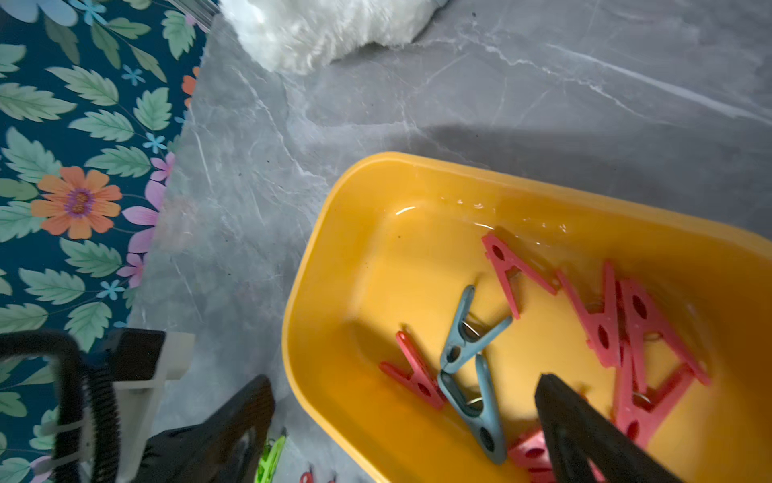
- whats the distance to the green clothespin from the gripper fingers
In cm, please. Number only.
= 24
